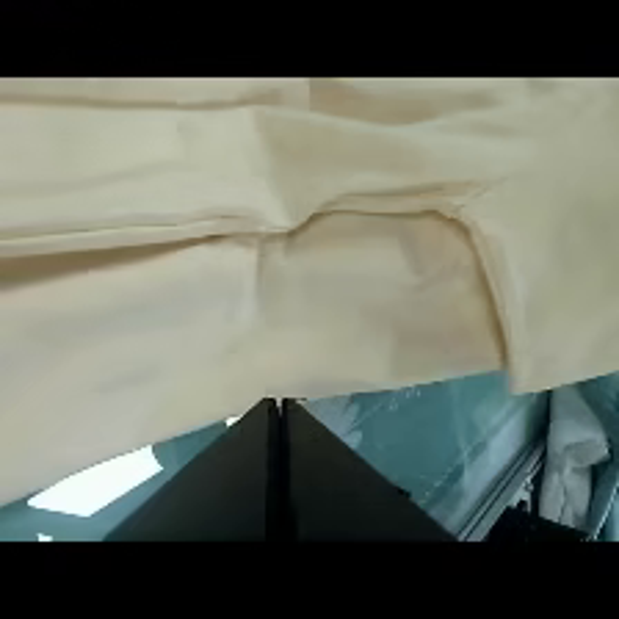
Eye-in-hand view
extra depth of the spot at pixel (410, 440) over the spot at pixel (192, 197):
8 inches
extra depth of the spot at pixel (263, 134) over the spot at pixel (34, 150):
3 inches
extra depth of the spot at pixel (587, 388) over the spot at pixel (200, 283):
16 inches
